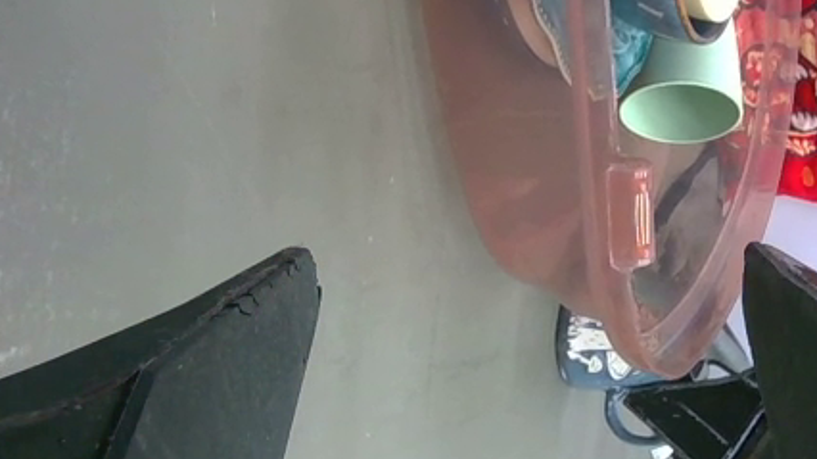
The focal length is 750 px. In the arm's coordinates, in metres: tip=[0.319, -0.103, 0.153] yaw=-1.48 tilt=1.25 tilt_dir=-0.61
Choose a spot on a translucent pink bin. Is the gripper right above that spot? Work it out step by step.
Translucent pink bin: pixel (633, 227)
Spot straight below the gripper: (107, 222)
Offset right in the picture ≈ 0.112 m
Offset up in the picture ≈ -0.008 m
Picture right, in the arm's axes = (cos(yaw), sin(yaw)) = (cos(-1.48), sin(-1.48)) = (0.091, -0.996)
Picture up, in the arm's axes = (-sin(yaw), cos(yaw)) = (0.996, 0.091)
Move = offset right · picture right + offset up · picture up = 0.112 · (0.091, -0.996) + (-0.008) · (0.996, 0.091) = (0.002, -0.112) m
Goal = tip + move = (0.319, -0.103) + (0.002, -0.112) = (0.321, -0.215) m
Distance to move = √(0.002² + (-0.112)²) = 0.112 m
Lined up (within 0.02 m)? 0.112 ≥ 0.02, so no
